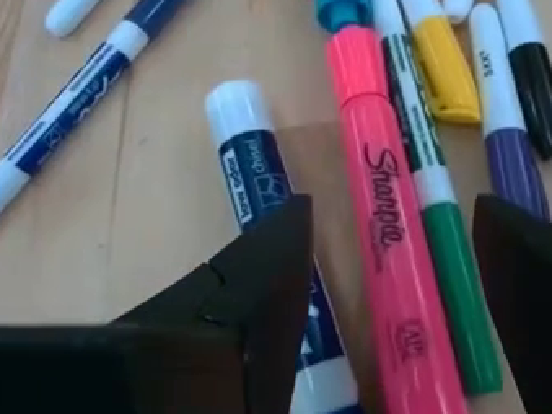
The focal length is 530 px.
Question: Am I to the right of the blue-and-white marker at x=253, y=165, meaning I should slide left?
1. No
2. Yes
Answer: 2

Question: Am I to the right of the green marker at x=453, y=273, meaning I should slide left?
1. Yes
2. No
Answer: 2

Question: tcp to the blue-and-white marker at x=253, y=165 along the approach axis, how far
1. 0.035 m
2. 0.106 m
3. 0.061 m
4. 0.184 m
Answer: 1

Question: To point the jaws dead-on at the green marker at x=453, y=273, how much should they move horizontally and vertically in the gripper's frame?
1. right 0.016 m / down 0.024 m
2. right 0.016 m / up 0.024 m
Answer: 1

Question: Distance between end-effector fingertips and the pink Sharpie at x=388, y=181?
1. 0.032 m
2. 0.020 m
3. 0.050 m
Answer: 1

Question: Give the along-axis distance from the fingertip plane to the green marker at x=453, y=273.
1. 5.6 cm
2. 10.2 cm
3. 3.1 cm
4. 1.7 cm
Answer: 4

